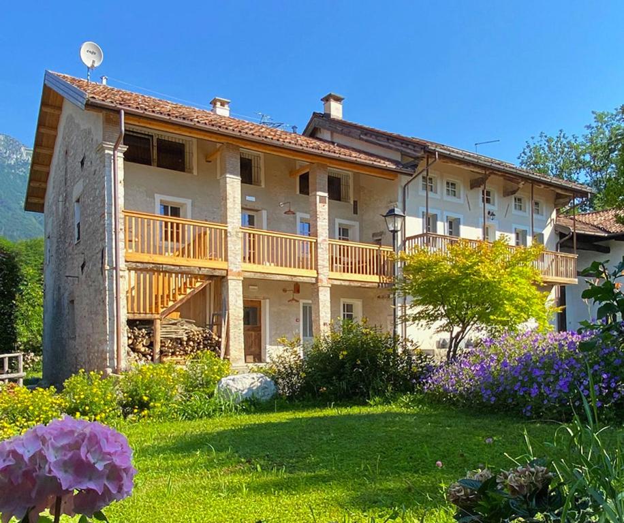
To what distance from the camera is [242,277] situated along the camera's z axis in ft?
48.3

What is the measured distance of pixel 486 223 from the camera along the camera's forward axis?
21.2 meters

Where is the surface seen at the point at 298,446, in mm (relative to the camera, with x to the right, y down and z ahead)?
(-153, 2021, 6348)

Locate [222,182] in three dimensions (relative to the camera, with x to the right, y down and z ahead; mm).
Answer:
(-2294, -2015, 14875)

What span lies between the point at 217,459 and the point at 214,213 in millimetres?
11551

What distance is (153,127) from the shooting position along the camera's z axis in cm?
1357

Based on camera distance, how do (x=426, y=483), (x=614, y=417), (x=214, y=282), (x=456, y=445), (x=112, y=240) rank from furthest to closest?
(x=214, y=282)
(x=112, y=240)
(x=614, y=417)
(x=456, y=445)
(x=426, y=483)

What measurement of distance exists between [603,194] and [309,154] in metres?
8.77

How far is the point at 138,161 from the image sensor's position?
51.3 ft

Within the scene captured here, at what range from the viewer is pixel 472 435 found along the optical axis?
257 inches

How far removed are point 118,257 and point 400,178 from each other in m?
9.43

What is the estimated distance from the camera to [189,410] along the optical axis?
10047 mm

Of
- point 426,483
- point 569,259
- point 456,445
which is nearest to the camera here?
point 426,483

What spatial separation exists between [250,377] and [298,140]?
809cm

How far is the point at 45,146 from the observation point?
2017cm

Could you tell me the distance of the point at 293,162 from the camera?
60.7 feet

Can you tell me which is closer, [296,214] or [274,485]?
[274,485]

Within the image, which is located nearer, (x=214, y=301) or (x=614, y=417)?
(x=614, y=417)

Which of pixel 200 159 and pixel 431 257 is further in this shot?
pixel 200 159

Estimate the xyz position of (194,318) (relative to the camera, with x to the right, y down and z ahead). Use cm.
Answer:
(-337, 163, 1666)

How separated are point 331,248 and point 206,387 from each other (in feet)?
22.8

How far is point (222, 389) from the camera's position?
10.7m

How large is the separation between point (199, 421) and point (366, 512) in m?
6.08
